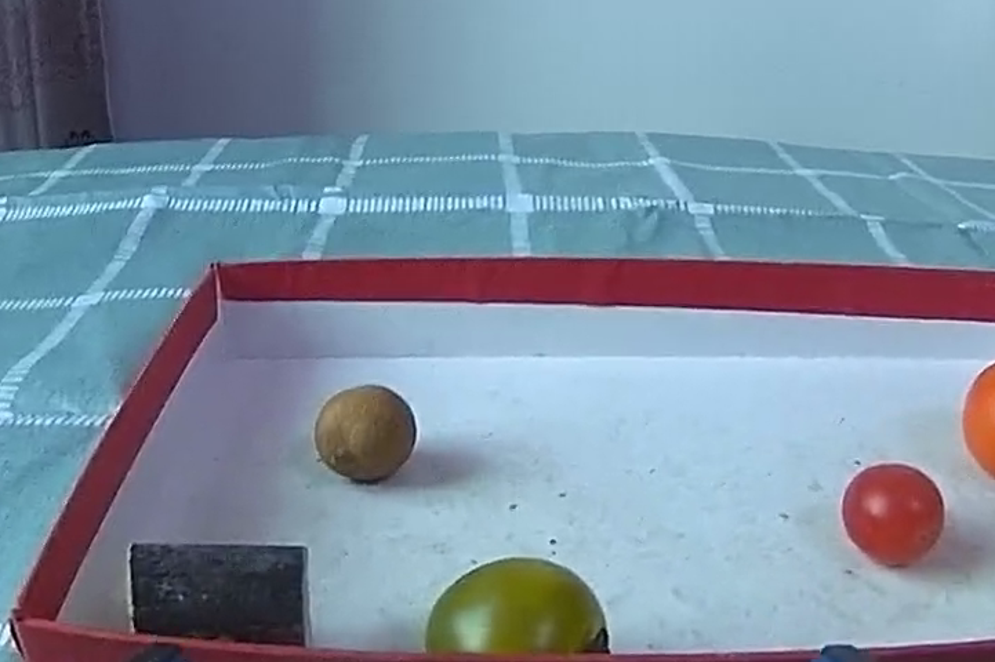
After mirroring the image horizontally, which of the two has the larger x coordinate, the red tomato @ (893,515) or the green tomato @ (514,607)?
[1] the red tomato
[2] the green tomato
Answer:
[2] the green tomato
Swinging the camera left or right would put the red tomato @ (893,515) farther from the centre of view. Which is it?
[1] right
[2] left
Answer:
[2] left
